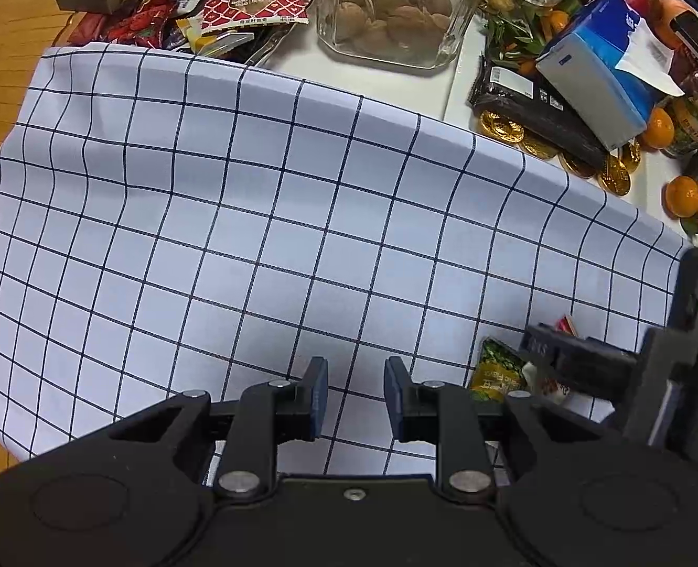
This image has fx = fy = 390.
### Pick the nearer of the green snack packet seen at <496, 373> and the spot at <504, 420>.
The spot at <504, 420>.

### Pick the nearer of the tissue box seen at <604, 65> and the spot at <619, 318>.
The tissue box seen at <604, 65>.

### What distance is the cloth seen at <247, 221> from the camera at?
About 27.0 centimetres.

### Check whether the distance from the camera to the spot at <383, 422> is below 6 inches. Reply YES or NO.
NO.

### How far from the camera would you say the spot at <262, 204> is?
About 27.0 centimetres.

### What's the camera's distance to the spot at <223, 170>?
About 26.0 centimetres.

